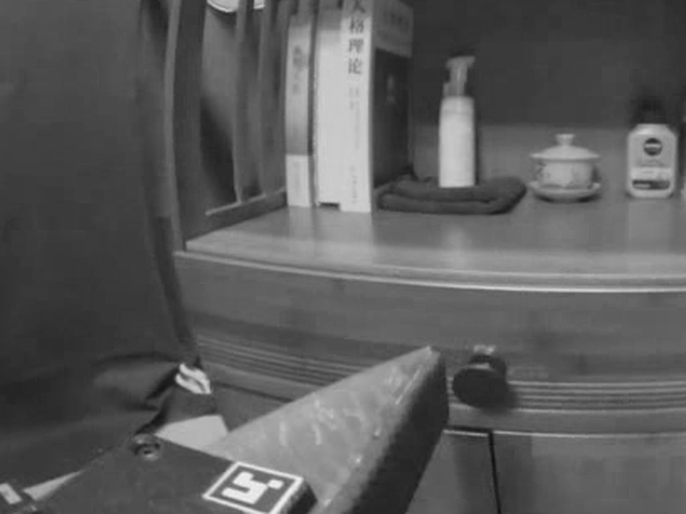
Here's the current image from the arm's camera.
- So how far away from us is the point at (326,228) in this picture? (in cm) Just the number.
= 53.4
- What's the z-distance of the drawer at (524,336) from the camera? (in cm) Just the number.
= 36.9
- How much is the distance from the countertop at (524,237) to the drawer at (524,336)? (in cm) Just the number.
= 13.7
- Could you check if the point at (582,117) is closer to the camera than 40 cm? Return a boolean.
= false
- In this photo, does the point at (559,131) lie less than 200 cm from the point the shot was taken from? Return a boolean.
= true
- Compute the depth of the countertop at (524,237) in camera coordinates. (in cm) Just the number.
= 46.7
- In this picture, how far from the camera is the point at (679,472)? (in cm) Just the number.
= 36.0
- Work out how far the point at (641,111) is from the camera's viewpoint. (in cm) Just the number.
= 55.9
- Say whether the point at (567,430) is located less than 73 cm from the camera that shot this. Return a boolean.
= true
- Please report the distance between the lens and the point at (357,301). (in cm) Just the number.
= 41.3
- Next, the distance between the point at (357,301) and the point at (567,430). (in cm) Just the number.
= 19.6
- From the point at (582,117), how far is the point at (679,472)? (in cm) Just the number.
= 50.3
